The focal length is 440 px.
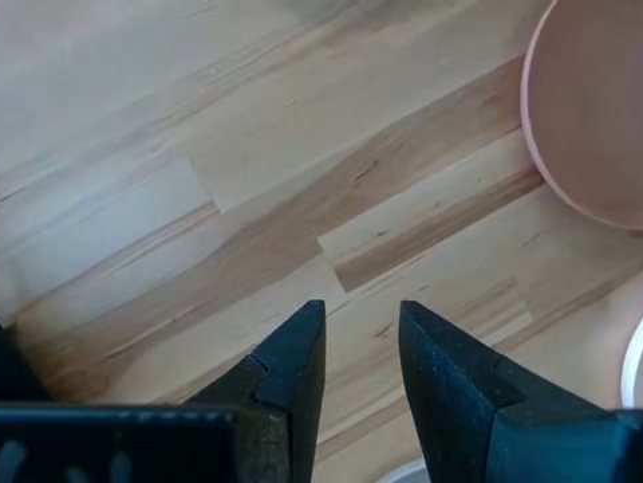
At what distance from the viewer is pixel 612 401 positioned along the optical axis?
0.333m

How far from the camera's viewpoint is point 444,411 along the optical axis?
0.077 metres

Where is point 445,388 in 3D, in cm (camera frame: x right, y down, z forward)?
(2.2, 2.6, 7.6)

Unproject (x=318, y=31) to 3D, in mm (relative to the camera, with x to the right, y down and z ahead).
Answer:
(-2, -138, 285)

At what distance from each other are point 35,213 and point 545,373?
37.7 centimetres

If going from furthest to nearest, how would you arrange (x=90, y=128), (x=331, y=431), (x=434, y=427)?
1. (x=331, y=431)
2. (x=90, y=128)
3. (x=434, y=427)

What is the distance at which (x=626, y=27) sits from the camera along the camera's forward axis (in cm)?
30.4

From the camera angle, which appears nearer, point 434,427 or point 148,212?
point 434,427

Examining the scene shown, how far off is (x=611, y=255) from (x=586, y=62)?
142 mm

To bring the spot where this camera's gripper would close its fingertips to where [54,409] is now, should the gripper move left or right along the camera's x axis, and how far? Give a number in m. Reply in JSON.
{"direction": "left", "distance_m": 0.034}

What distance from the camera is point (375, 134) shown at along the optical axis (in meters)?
0.295

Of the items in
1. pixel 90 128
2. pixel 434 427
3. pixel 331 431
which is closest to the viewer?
pixel 434 427

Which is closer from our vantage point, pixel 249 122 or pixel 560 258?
pixel 249 122

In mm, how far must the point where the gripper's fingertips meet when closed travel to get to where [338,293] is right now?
195

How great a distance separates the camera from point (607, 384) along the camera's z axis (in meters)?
0.331

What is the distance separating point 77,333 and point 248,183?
15.2cm

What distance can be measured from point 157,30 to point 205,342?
20.6 centimetres

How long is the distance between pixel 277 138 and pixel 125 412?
0.268m

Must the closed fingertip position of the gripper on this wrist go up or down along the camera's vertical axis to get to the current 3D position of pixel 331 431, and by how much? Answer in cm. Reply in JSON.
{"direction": "down", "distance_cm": 11.8}

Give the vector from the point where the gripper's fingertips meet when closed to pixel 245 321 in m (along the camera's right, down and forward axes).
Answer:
(-0.064, 0.035, 0.190)

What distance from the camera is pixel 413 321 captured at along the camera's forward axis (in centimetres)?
9.4

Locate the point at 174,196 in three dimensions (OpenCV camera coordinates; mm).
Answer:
(-97, -30, 287)

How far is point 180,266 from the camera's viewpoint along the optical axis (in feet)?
0.957

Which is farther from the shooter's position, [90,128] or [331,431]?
[331,431]

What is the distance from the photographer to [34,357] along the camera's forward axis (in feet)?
0.947

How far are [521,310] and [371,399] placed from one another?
129mm

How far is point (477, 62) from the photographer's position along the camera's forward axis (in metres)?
0.297
